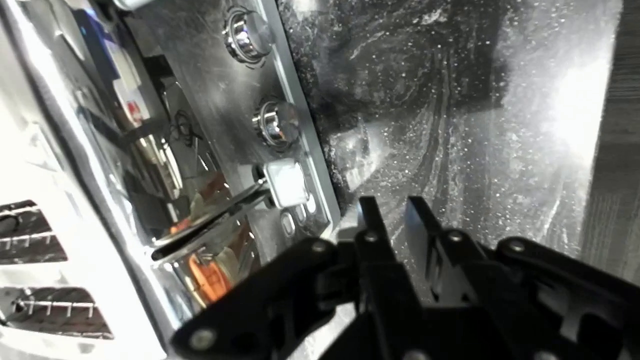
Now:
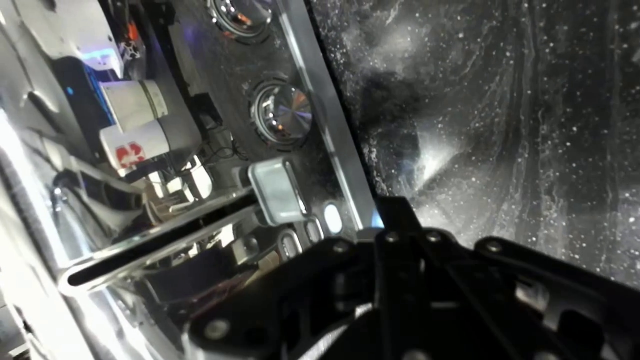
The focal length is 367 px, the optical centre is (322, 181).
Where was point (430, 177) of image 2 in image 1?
[376, 169]
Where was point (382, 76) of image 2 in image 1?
[344, 95]
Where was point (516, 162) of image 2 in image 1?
[434, 160]
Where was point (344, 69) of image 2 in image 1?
[313, 86]
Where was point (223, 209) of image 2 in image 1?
[247, 198]
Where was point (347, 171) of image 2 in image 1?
[317, 166]
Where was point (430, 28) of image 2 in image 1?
[383, 67]
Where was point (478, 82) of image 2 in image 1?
[413, 106]
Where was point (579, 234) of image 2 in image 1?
[469, 205]
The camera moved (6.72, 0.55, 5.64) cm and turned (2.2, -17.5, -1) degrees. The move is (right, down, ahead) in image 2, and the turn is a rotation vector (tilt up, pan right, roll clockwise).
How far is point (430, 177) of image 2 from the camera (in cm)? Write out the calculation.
Same point in image 1: (376, 169)
Lens distortion: small
Corrected for the turn = (376, 169) rotated by (-2.2, 17.5, 1) degrees = (500, 185)
Shift in x = 500 - 430 = 70 px
Pixels from centre = 500 - 322 = 178 px
Depth = (focal length * move right - pixels from centre * move ahead) / shift = (367 * 6.72 - 178 * 5.64) / 70 = (2466.24 - 1003.92) / 70 = 1462.32 / 70 = 20.9 cm
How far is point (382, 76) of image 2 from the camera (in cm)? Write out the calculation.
Same point in image 1: (344, 95)
Lens distortion: small
Corrected for the turn = (344, 95) rotated by (-2.2, 17.5, 1) degrees = (463, 106)
Shift in x = 463 - 382 = 81 px
Pixels from centre = 463 - 322 = 141 px
Depth = (focal length * move right - pixels from centre * move ahead) / shift = (367 * 6.72 - 141 * 5.64) / 81 = (2466.24 - 795.24) / 81 = 1671 / 81 = 20.6 cm
